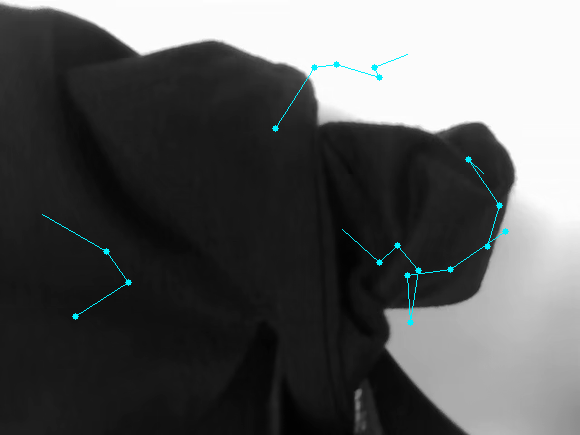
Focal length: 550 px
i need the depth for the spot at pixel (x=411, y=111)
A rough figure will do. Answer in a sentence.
The distance from the camera to the spot at pixel (x=411, y=111) is 11 in.
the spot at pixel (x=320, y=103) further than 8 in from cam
yes
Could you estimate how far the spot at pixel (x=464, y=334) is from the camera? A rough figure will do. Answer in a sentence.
From where the picture was taken, the spot at pixel (x=464, y=334) is about 11 in away.
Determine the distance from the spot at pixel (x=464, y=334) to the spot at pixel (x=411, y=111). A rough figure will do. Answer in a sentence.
Taking depth into account, the spot at pixel (x=464, y=334) and the spot at pixel (x=411, y=111) are 5 in apart.
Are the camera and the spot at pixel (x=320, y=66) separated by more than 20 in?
no
